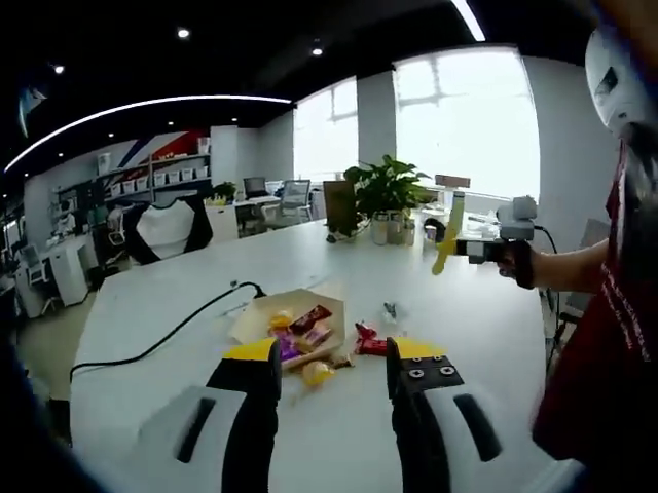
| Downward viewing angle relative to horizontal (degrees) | 18 |
